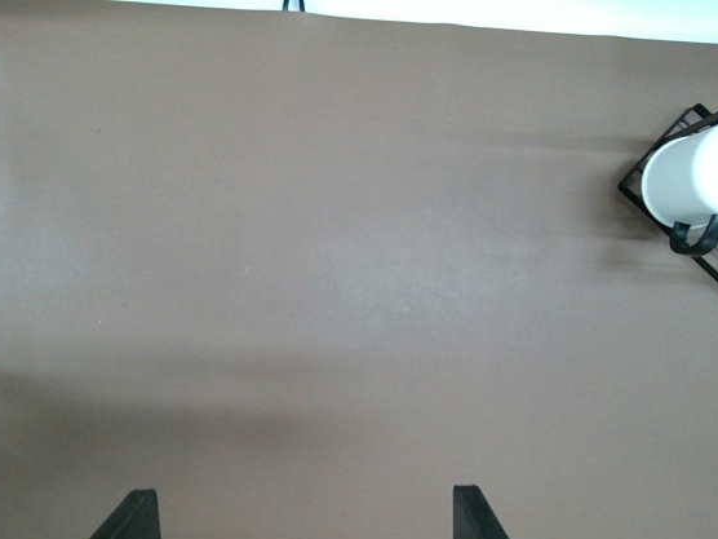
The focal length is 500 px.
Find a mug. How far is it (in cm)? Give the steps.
Location: (697, 175)
Opposite edges: (696, 133), (696, 255)
Span in pixels = 255 − 133 = 122 px
True span ≈ 11.2 cm
Depth = focal length × true span ÷ span in pixels = 500 × 11.2 ÷ 122 = 45.9 cm
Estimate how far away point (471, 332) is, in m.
0.59
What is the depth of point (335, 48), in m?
0.58
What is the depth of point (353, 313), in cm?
58.7
